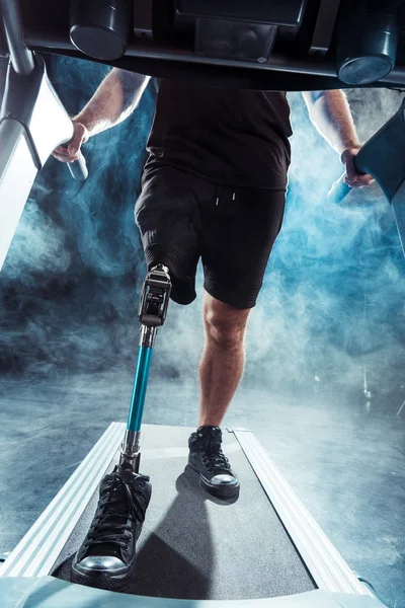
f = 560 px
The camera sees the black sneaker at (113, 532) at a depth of 1.005 m.
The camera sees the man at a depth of 1.381 m.
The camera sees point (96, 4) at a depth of 0.752 m.
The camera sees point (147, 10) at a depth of 0.794 m.
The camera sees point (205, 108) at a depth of 1.367 m.
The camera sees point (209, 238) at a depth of 1.389 m.
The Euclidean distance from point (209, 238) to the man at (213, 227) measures 0.029 m.
